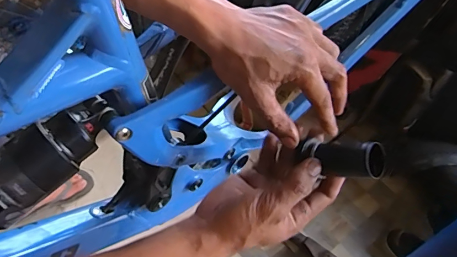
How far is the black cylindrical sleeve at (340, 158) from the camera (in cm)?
35.4
